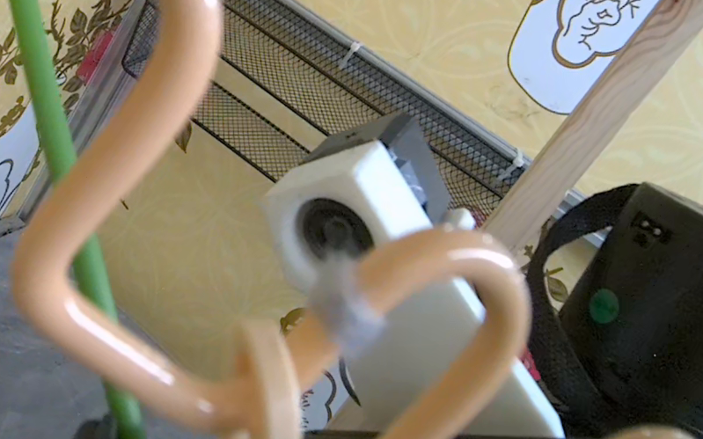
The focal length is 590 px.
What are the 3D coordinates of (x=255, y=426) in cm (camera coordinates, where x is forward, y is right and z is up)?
(8.0, -1.3, -2.5)

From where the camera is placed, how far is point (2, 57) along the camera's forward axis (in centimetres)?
49.7

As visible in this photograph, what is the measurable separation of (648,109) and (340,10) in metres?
0.324

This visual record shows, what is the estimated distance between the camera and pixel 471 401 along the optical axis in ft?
0.358

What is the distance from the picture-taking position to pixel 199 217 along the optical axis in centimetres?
75.8

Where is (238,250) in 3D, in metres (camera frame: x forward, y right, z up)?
(0.762, -0.144, -0.037)

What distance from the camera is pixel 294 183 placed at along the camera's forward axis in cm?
12.3

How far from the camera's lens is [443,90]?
717 mm

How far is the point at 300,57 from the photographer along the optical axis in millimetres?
681

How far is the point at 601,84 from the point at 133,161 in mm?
362

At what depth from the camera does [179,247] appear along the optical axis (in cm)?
76.6

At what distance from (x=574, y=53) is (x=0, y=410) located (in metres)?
0.660

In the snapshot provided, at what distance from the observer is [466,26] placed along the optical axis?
70.3 cm

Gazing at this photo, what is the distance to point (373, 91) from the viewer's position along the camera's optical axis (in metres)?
0.683

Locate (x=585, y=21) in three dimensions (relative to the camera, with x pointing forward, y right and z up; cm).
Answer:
(69.8, 23.5, 20.0)
